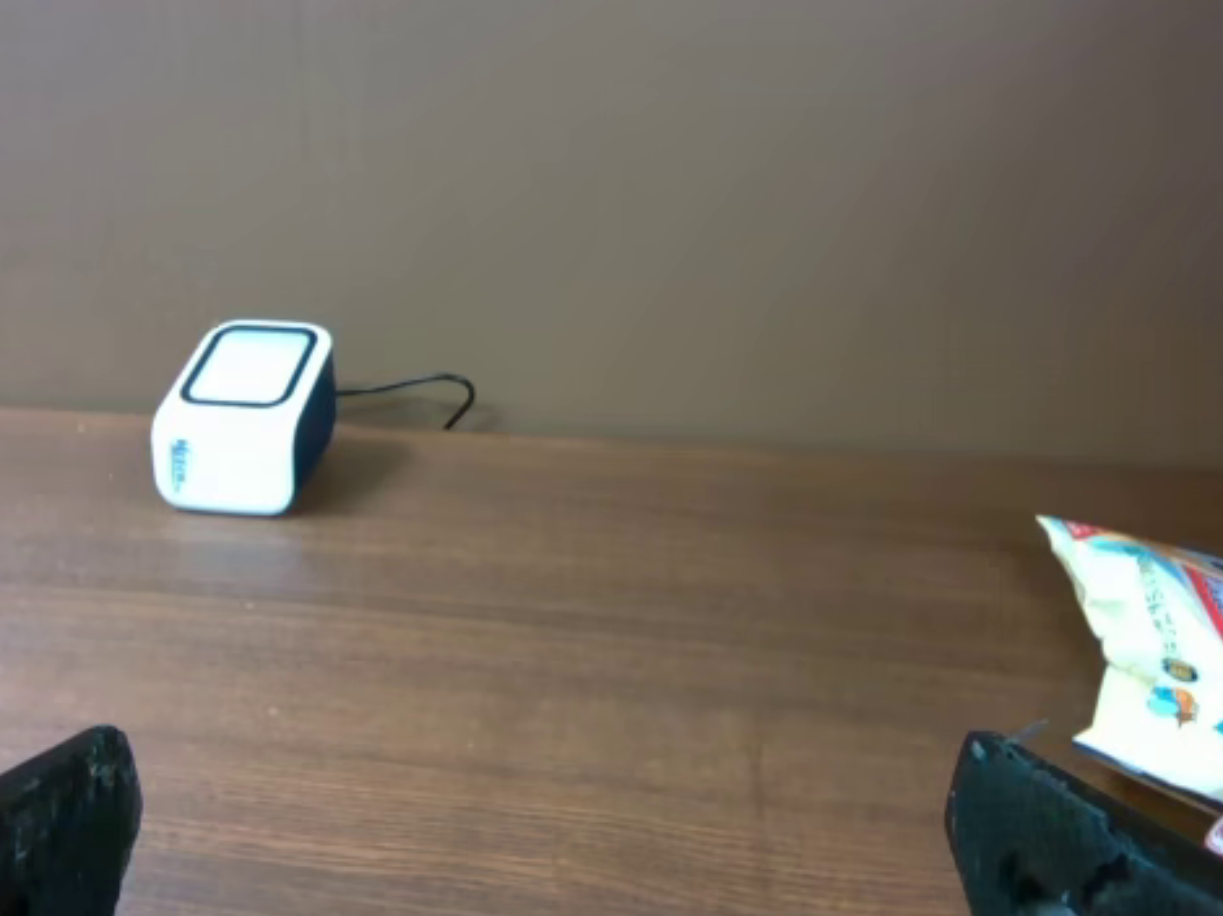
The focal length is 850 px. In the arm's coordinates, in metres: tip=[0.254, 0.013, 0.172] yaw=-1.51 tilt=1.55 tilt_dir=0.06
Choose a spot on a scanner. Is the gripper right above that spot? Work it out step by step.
Scanner: at (243, 417)
Going straight down, the gripper lands: below the picture
Gap right in the picture ≈ -0.179 m
Gap up in the picture ≈ 0.389 m
Picture right, in the arm's axes = (cos(yaw), sin(yaw)) = (cos(-1.51), sin(-1.51)) = (0.061, -0.998)
Picture up, in the arm's axes = (-sin(yaw), cos(yaw)) = (0.998, 0.061)
Move = gap right × picture right + gap up × picture up = -0.179 × (0.061, -0.998) + 0.389 × (0.998, 0.061) = (0.377, 0.202) m
Goal = tip + move = (0.254, 0.013) + (0.377, 0.202) = (0.631, 0.215) m
Distance to move = √(0.377² + 0.202²) = 0.428 m
Lined up (within 0.02 m)? 0.428 ≥ 0.02, so no
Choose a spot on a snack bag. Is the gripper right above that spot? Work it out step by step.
Snack bag: at (1203, 677)
Going straight down, the gripper lands: below the picture
Gap right in the picture ≈ 0.268 m
Gap up in the picture ≈ 0.198 m
Picture right, in the arm's axes = (cos(yaw), sin(yaw)) = (cos(-1.51), sin(-1.51)) = (0.061, -0.998)
Picture up, in the arm's axes = (-sin(yaw), cos(yaw)) = (0.998, 0.061)
Move = gap right × picture right + gap up × picture up = 0.268 × (0.061, -0.998) + 0.198 × (0.998, 0.061) = (0.214, -0.255) m
Goal = tip + move = (0.254, 0.013) + (0.214, -0.255) = (0.468, -0.242) m
Distance to move = √(0.214² + (-0.255)²) = 0.333 m
Lined up (within 0.02 m)? 0.333 ≥ 0.02, so no
